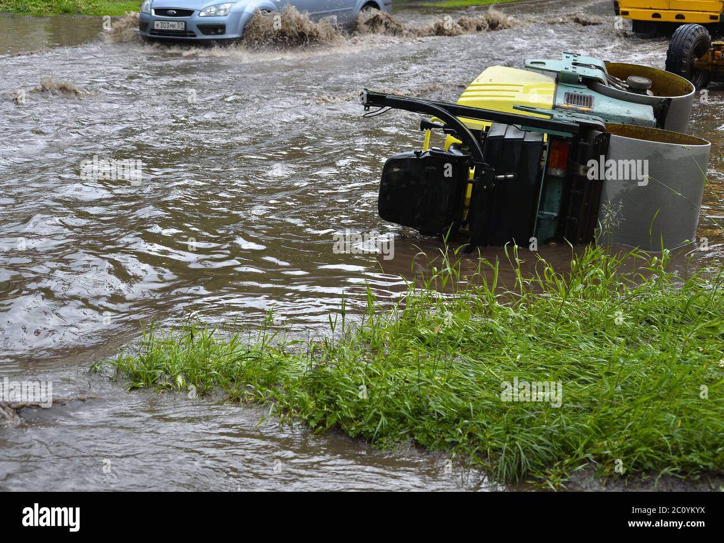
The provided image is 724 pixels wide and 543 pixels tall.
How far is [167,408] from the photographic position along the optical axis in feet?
12.0

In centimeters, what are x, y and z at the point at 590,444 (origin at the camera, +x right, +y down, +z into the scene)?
(96, 73, 318)

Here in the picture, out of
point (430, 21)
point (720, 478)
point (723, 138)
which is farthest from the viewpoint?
point (430, 21)

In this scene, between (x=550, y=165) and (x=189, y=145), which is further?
(x=189, y=145)

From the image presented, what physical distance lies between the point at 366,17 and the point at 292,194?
31.2ft

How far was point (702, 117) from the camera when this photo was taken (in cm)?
1076

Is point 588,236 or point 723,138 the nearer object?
point 588,236

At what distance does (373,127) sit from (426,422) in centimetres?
695

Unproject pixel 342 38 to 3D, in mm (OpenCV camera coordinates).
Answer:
(-383, -4610, 14977)

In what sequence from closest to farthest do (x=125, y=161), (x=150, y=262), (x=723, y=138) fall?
(x=150, y=262)
(x=125, y=161)
(x=723, y=138)

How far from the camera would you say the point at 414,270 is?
19.0 ft

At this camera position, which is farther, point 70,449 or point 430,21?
point 430,21

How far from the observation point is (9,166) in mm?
7675

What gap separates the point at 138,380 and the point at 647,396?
2.51 m

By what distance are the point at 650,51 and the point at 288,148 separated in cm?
1058

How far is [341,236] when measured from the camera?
6379 millimetres

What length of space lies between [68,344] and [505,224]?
330 cm

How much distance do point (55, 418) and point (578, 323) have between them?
2.84m

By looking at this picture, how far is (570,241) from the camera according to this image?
5.86 metres

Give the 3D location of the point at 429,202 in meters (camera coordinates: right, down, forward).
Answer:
(0.52, -0.53, 5.82)

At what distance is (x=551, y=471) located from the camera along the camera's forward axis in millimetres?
3086

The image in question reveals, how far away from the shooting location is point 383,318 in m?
4.79

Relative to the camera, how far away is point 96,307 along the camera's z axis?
16.2 feet
